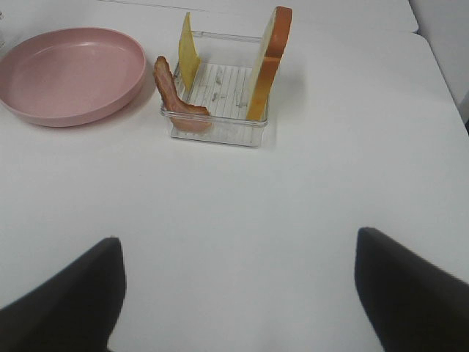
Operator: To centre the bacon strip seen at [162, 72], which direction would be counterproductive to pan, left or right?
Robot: right
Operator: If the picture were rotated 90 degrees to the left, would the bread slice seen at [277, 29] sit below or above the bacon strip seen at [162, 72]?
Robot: above
